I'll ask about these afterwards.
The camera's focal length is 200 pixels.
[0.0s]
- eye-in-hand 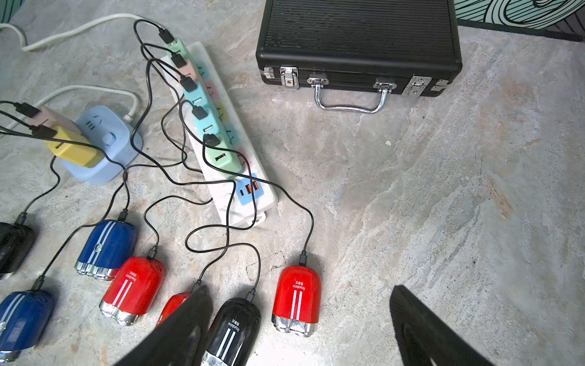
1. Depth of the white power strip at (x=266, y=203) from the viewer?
11 inches
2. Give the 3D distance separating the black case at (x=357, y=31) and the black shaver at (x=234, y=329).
16 inches
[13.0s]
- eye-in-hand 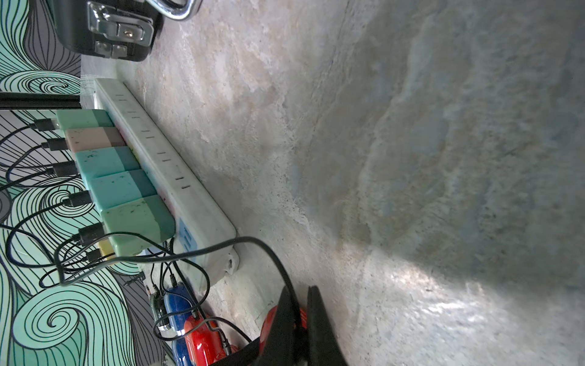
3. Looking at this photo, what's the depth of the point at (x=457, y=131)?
3 inches
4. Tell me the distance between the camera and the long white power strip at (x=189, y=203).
7 inches
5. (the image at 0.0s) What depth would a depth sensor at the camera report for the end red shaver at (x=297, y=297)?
10 inches
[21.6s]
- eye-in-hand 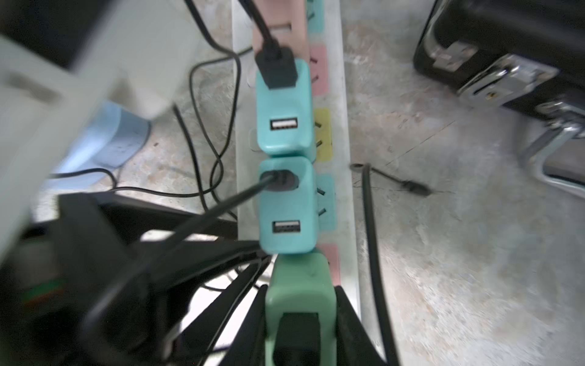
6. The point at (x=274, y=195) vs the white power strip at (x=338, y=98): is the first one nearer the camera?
Yes
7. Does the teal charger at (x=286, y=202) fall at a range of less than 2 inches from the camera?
No
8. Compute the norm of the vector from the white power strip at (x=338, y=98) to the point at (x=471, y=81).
4 inches
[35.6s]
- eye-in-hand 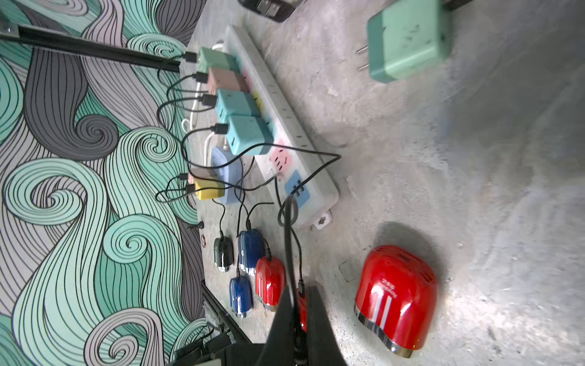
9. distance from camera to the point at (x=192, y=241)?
29 inches
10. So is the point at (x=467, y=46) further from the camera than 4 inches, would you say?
Yes
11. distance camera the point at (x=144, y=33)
22 inches
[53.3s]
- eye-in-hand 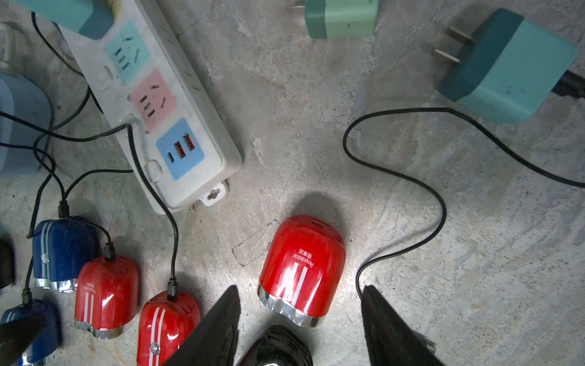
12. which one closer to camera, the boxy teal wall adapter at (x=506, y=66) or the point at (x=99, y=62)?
The boxy teal wall adapter at (x=506, y=66)
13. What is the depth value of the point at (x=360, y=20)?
5 inches
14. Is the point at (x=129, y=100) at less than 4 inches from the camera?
No
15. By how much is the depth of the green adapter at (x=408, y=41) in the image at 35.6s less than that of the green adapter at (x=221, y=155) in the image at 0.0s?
5 inches
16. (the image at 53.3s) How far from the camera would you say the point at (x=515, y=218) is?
5 inches
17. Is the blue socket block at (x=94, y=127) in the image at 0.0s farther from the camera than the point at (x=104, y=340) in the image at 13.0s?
No
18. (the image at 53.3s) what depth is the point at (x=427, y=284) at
6 inches
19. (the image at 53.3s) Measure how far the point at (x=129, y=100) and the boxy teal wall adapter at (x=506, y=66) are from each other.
10 inches
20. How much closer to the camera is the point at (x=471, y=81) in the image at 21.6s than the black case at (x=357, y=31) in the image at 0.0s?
7 inches
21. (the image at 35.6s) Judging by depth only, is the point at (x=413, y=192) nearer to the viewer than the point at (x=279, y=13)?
Yes
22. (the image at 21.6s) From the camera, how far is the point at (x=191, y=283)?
3 inches
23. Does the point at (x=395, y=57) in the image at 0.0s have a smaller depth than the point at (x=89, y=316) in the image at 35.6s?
Yes
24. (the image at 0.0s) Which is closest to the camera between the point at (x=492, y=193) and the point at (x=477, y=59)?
The point at (x=492, y=193)
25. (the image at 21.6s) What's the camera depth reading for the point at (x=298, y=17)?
4 inches
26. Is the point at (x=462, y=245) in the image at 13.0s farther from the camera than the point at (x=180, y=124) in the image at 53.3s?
No
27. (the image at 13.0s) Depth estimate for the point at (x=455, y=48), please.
3 inches
